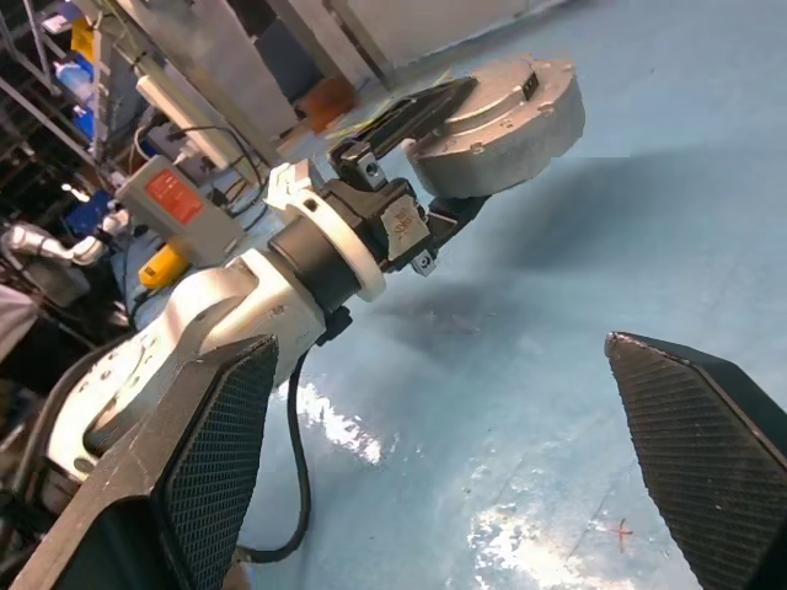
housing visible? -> yes
